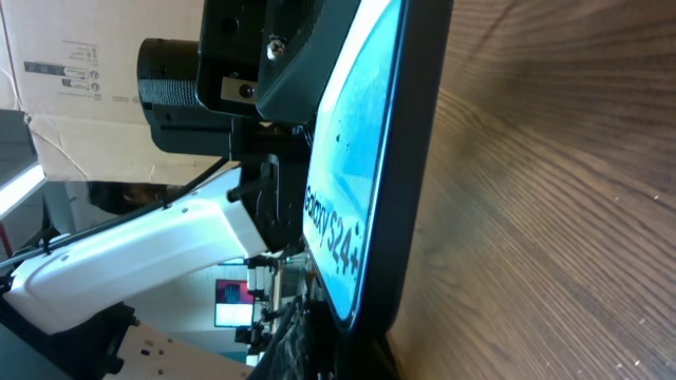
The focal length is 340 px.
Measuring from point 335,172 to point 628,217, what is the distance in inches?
7.71

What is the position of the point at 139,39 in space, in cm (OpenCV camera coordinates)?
(-40.1, -30.7, 69.9)

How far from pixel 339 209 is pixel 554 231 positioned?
0.222 m

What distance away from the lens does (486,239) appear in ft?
0.991

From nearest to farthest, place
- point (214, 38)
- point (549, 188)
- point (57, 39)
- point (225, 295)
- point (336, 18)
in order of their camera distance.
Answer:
point (336, 18) → point (214, 38) → point (549, 188) → point (57, 39) → point (225, 295)

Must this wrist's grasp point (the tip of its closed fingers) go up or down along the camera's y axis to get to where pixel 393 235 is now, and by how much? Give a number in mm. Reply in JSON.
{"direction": "up", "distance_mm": 28}

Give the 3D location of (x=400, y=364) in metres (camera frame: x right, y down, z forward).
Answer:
(0.089, 0.239, 0.462)

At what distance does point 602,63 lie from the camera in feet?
0.674

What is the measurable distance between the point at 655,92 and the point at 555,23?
0.092m

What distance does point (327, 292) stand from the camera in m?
0.073

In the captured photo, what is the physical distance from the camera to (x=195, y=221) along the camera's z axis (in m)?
0.245

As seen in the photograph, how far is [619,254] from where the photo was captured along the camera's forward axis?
19.1 cm

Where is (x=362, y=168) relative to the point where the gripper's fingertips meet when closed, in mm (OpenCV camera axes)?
(5, -38, -35)

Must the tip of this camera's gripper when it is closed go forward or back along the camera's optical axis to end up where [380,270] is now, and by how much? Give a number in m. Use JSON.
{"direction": "back", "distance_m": 0.042}

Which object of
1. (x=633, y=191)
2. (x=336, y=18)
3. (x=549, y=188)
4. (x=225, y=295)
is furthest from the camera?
(x=225, y=295)

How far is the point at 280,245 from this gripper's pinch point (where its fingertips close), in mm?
166

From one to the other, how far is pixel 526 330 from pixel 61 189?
4474mm

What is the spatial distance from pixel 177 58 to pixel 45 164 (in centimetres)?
79.4

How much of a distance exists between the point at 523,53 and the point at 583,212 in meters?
0.134

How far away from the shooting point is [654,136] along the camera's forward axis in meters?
0.177

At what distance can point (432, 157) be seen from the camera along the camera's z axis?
404 millimetres

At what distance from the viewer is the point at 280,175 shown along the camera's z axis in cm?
22.5

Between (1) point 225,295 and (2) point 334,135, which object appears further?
(1) point 225,295

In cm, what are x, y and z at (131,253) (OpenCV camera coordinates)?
(-14.9, 4.8, 25.0)

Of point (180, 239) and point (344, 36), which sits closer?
point (344, 36)

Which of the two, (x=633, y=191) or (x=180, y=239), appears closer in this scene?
(x=633, y=191)

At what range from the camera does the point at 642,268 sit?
17.9cm
